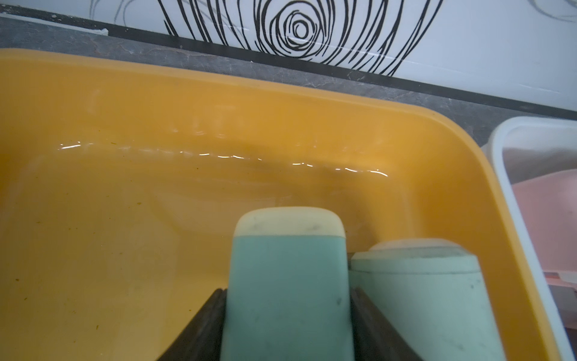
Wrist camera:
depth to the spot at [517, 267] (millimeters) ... 119
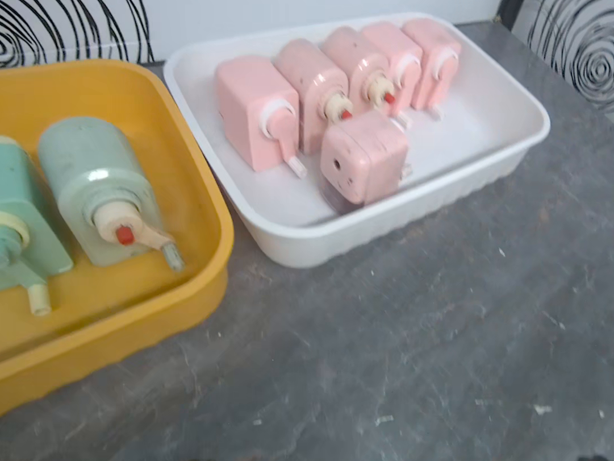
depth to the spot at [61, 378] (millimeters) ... 274
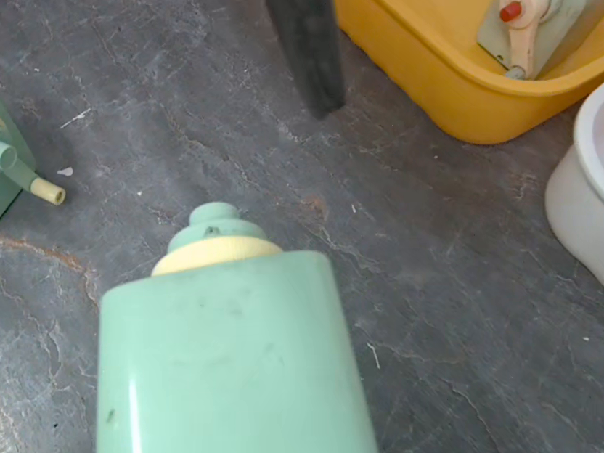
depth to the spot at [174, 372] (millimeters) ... 87
